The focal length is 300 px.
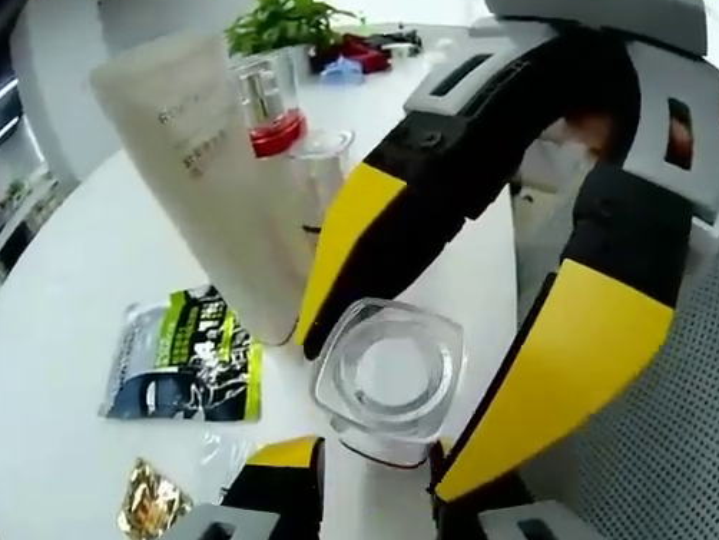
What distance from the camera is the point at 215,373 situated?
0.184m

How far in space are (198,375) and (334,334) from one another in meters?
0.166

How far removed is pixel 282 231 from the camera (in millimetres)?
133

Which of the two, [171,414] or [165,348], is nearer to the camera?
[171,414]

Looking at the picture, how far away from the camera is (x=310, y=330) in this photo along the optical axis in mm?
72

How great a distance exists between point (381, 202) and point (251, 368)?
163mm

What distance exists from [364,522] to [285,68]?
0.759 ft

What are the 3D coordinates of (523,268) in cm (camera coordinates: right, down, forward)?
(14.1, -0.5, 23.5)

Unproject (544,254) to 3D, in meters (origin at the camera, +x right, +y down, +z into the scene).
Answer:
(0.154, -0.017, 0.220)

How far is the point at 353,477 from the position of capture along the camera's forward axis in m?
0.136

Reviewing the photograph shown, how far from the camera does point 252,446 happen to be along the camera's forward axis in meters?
0.151

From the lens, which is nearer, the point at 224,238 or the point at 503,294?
the point at 224,238

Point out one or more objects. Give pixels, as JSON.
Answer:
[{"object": "worktop", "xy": [65, 357]}, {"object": "clear jar", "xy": [387, 375]}]

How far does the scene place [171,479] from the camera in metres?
0.134

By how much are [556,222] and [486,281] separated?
8.2 centimetres

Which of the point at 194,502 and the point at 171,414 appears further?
the point at 171,414

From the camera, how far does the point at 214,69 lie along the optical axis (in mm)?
83

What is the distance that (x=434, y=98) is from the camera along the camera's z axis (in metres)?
0.072
